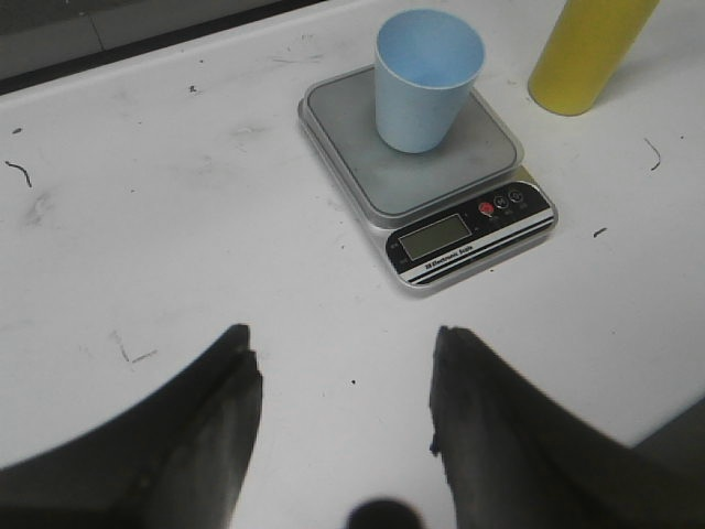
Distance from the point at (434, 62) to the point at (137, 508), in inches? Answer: 15.6 in
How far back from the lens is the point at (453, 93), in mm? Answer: 353 mm
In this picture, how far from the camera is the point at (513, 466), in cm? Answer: 8.0 cm
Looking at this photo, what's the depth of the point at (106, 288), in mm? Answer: 390 mm
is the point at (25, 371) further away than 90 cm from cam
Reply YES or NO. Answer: NO
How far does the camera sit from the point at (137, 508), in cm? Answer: 6.1 cm
